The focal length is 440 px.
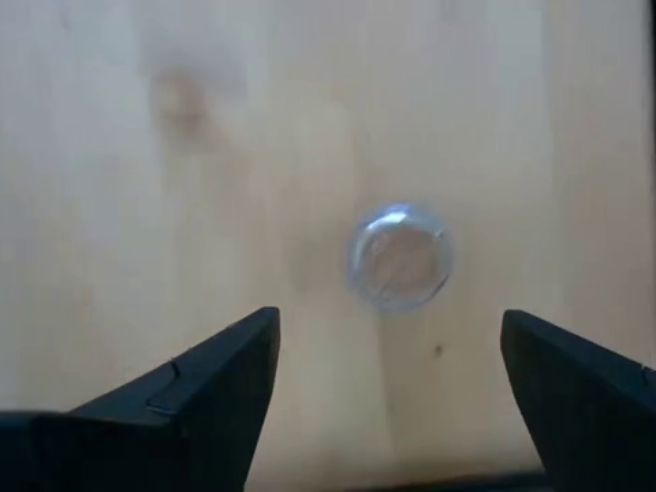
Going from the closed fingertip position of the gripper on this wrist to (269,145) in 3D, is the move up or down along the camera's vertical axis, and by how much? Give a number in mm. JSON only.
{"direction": "up", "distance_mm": 68}

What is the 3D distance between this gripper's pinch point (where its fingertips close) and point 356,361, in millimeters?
118

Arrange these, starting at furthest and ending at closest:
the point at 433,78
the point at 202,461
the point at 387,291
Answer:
the point at 433,78 > the point at 387,291 > the point at 202,461

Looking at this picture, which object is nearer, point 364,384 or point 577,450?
point 577,450

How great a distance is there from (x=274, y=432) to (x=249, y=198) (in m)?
0.120

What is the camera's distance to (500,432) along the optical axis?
22.0 cm

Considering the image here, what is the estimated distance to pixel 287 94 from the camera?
209mm

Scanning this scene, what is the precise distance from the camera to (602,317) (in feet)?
0.692

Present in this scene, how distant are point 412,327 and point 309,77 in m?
0.129

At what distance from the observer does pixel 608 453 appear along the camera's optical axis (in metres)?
0.066

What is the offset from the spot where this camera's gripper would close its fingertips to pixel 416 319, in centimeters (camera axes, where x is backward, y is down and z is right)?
(-10.8, 1.6, 2.8)

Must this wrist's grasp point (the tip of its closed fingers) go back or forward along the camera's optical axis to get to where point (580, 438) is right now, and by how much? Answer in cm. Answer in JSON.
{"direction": "back", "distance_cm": 3.6}

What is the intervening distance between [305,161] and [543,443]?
159 millimetres

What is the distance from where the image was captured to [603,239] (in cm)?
20.7

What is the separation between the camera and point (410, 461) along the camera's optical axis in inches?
8.82

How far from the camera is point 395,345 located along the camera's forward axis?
0.717 ft

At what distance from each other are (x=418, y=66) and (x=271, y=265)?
0.117 m

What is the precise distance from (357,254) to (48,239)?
0.160m

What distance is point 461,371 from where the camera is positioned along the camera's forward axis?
21.8cm

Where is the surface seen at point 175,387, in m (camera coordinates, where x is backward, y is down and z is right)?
(-0.066, 0.021, -0.023)

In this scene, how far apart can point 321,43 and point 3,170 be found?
0.167 meters

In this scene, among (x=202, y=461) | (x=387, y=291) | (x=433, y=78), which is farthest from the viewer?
(x=433, y=78)

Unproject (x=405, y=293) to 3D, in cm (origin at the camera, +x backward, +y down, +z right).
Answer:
(-16.0, 1.7, 2.8)

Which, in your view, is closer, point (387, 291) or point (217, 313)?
point (387, 291)

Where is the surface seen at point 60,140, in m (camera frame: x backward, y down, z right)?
(-0.219, -0.051, -0.129)

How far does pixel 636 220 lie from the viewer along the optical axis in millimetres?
205

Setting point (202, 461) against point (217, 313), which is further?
point (217, 313)
